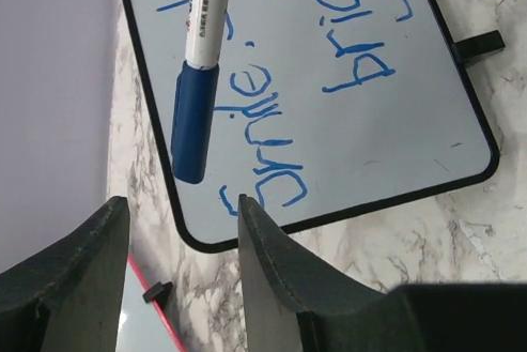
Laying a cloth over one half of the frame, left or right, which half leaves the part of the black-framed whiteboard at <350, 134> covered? Right.
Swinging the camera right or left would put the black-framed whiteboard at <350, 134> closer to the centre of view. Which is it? Right.
